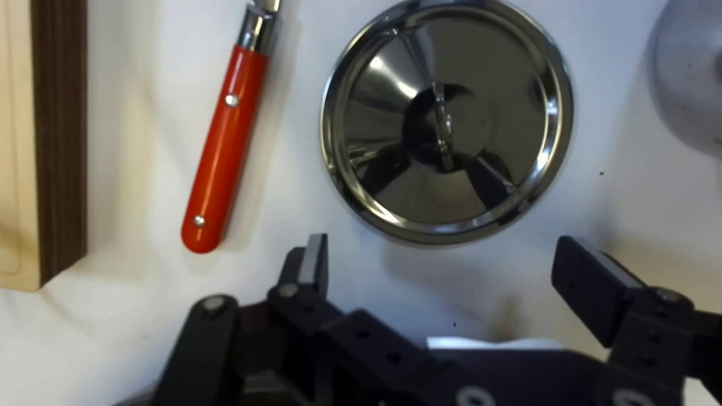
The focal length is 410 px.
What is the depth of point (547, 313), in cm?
19.5
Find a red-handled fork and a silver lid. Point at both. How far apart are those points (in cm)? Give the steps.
Red-handled fork: at (225, 151), depth ≈ 16.3 cm
Silver lid: at (445, 119), depth ≈ 16.6 cm
Difference across the image ≈ 8.8 cm
Depth difference = 16.6 − 16.3 = 0.3 cm
Straight-line distance = √(difference across the image² + depth difference²) = √(8.8² + 0.3²) = 8.8 cm
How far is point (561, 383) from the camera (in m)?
0.086
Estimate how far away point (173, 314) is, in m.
0.199
